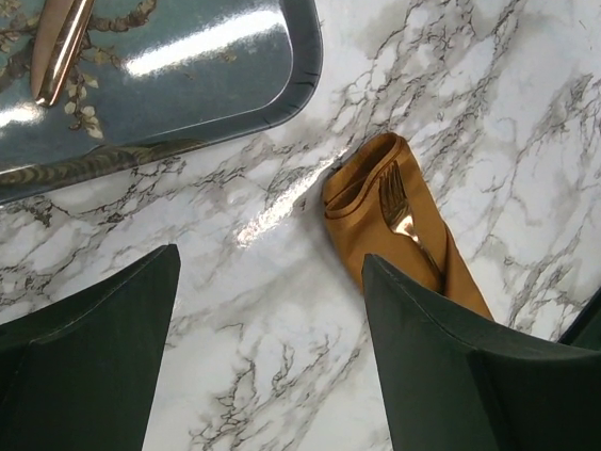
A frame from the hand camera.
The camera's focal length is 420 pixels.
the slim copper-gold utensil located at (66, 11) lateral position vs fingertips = Left 9.4 cm
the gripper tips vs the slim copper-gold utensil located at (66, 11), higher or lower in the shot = Lower
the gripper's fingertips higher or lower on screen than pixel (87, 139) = Lower
